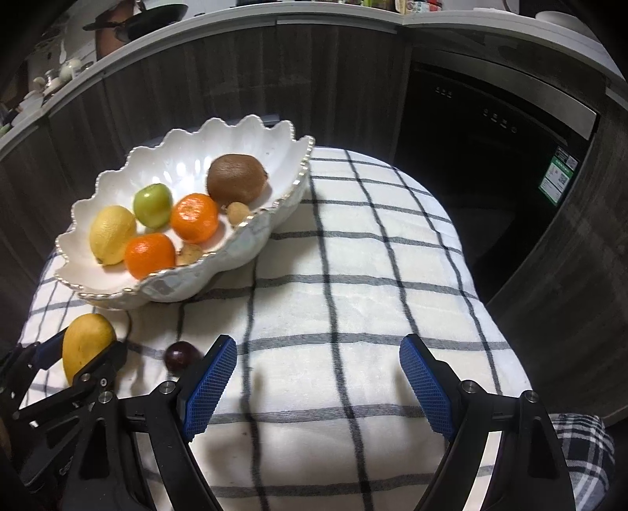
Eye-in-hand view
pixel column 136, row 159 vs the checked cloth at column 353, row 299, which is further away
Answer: pixel column 136, row 159
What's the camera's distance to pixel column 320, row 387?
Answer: 14.1cm
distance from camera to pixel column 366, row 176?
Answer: 29.5cm
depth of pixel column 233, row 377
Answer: 14.3cm
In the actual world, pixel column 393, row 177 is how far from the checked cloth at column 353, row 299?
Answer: 20.1cm
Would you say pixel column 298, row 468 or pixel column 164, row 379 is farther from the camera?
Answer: pixel column 164, row 379
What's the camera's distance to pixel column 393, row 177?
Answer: 29.7cm
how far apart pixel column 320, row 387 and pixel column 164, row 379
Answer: 11.3cm
